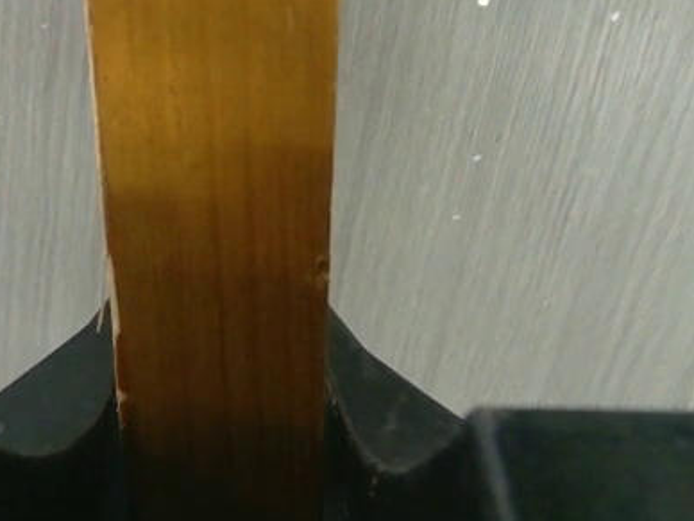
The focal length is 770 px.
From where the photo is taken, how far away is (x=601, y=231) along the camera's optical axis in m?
0.424

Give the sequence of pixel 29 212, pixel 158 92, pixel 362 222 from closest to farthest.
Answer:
pixel 158 92, pixel 362 222, pixel 29 212

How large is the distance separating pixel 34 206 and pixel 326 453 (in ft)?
1.461

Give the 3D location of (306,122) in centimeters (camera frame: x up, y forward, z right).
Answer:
(1.2, 6.8, -0.4)

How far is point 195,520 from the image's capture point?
86 millimetres

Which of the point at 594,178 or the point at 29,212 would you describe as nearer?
the point at 594,178

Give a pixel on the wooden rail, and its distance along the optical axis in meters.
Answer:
[210, 36], 0.064 meters

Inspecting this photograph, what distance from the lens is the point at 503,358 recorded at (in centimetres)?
45.8

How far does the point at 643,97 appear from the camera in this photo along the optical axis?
397mm

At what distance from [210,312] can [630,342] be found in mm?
403

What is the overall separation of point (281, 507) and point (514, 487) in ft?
0.160

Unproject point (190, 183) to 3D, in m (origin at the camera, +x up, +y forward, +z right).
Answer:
(0.007, 0.069, -0.014)

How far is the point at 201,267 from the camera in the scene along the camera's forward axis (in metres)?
0.073

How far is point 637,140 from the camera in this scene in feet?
1.327

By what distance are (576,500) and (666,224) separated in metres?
0.410

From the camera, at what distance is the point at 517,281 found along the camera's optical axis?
441 mm

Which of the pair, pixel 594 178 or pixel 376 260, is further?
pixel 376 260

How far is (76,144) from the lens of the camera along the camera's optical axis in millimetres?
460
